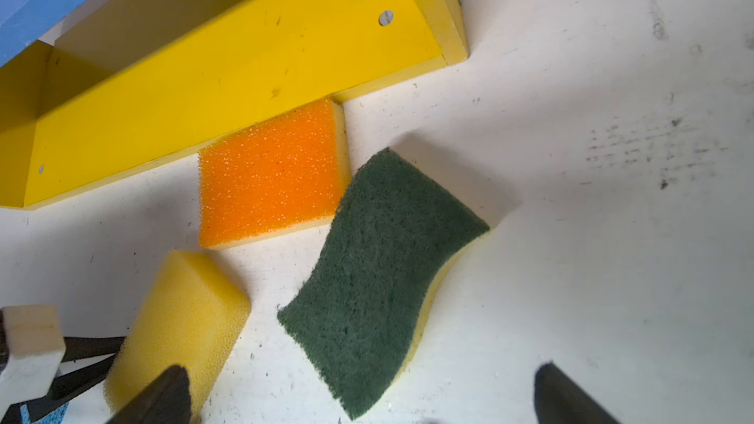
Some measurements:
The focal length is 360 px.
### Need the closer of the orange-topped sponge @ (268, 172) and the wavy dark-green sponge @ (379, 277) to the camera.
the wavy dark-green sponge

### Can the hand, opened 1 inch, get around the orange-topped sponge @ (268, 172)? Answer yes or no.
no

